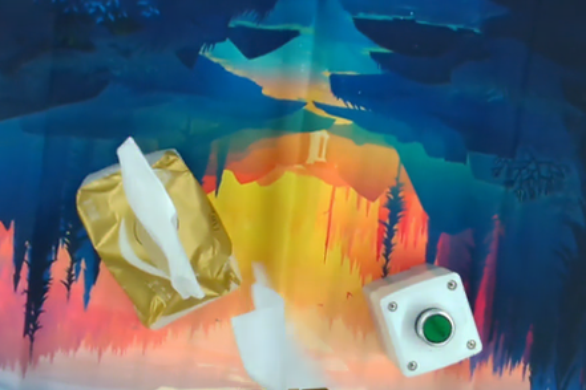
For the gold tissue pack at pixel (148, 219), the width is 9.9 centimetres.
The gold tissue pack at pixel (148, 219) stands 8.8 centimetres high.
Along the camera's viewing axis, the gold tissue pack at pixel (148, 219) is 45.2 centimetres out.
